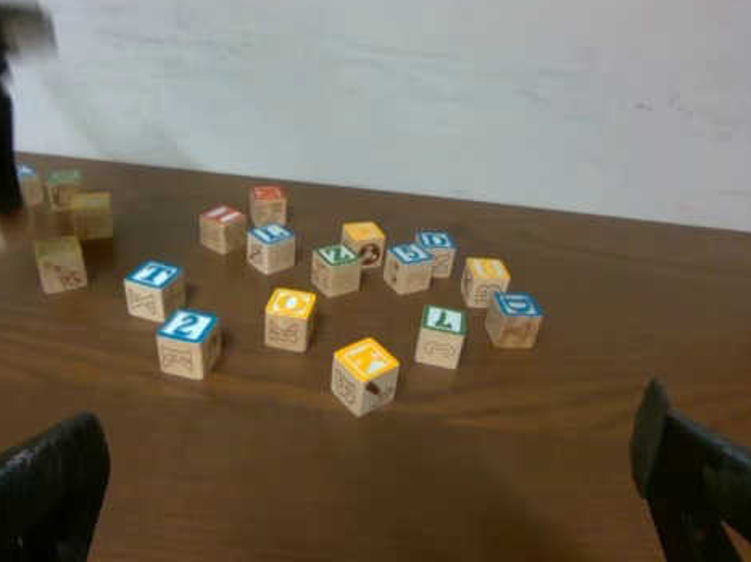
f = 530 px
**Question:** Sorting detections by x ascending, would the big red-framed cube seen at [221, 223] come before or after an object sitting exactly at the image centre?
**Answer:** Before.

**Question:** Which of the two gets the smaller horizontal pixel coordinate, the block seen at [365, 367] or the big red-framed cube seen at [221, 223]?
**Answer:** The big red-framed cube.

